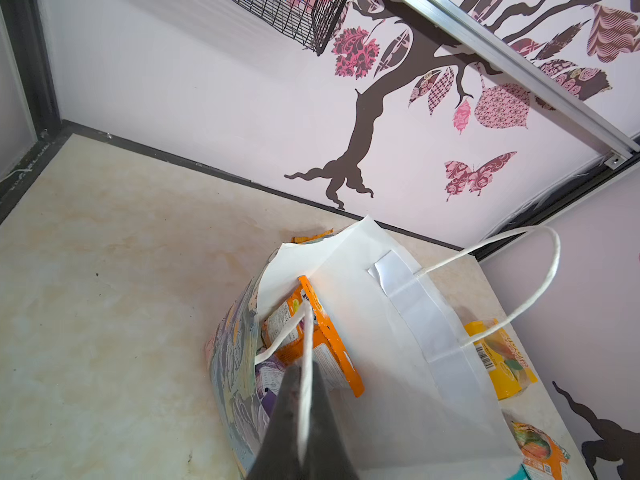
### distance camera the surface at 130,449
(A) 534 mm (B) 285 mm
B

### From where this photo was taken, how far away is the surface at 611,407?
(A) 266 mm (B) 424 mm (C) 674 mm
C

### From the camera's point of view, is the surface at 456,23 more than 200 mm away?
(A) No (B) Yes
B

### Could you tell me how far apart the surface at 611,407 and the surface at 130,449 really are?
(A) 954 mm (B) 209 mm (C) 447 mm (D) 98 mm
A

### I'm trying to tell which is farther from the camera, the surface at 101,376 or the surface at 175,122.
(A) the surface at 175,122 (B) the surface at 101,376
A

